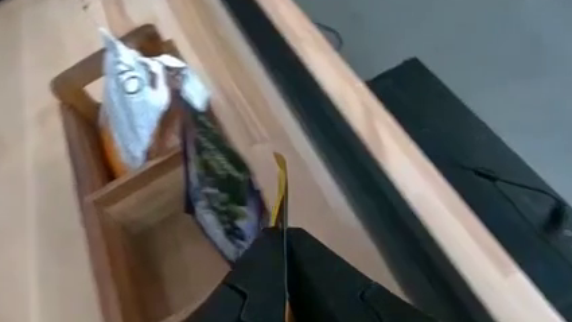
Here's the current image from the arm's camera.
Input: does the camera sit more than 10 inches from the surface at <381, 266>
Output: No.
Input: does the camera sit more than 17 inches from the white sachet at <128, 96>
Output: No.
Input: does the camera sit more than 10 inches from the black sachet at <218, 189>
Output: No.
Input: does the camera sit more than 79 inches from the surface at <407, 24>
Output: No.
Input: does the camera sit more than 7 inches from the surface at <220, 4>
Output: Yes.
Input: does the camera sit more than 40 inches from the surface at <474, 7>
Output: Yes.
